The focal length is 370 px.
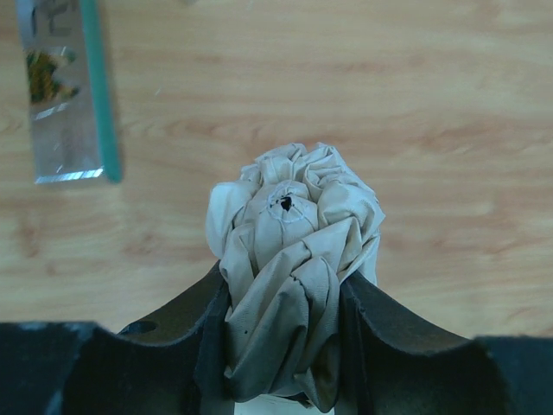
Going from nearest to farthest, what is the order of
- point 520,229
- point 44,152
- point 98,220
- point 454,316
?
1. point 44,152
2. point 98,220
3. point 454,316
4. point 520,229

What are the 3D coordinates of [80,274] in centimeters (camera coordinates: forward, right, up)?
(30.9, -15.9, -5.5)

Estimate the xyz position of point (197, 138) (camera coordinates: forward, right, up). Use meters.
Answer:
(0.339, -0.070, 0.062)

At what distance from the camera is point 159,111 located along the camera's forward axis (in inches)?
13.25

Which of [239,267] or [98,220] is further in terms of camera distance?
[98,220]

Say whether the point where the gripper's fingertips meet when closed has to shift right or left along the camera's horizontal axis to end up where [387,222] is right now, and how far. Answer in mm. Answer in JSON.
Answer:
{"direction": "right", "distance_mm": 103}

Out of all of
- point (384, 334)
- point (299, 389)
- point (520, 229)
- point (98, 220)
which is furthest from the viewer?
point (520, 229)

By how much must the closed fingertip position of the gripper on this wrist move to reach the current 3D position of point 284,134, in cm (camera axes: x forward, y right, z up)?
(20.4, 0.4, 8.8)

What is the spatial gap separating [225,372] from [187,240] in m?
0.238

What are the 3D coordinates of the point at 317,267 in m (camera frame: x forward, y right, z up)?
(0.099, 0.011, -0.016)

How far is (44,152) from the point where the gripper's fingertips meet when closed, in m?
0.225

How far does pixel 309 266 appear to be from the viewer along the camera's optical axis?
0.099 m

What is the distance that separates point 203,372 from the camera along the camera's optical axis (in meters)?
0.072

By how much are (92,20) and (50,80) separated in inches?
2.74

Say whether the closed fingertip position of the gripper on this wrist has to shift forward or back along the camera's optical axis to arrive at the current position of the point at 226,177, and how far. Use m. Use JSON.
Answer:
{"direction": "forward", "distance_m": 0.190}

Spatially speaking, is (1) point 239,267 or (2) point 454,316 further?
(2) point 454,316

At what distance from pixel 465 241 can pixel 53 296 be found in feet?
1.240

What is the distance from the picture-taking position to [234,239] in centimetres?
11.1

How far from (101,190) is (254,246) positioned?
0.833 ft

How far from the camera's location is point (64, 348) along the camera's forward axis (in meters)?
0.034

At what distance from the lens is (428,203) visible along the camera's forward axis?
14.47 inches

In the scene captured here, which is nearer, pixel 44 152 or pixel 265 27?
pixel 44 152

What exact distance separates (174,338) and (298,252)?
0.044 metres

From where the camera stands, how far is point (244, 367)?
0.095m

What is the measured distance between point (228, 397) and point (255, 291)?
30 millimetres

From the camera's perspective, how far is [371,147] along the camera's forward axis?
0.365 metres

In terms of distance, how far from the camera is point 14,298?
299mm
